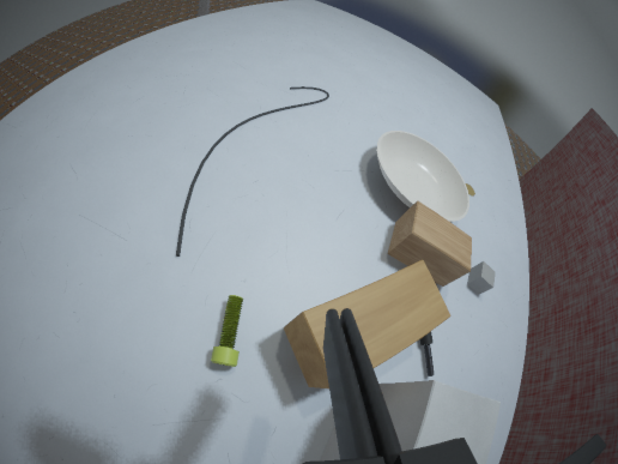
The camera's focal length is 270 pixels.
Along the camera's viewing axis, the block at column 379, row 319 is 17 centimetres out.
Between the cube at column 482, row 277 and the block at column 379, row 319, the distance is 18 centimetres.
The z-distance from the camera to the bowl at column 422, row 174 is 35 centimetres.
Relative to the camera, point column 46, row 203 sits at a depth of 18 centimetres.
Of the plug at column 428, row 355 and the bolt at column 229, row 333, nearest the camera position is the bolt.
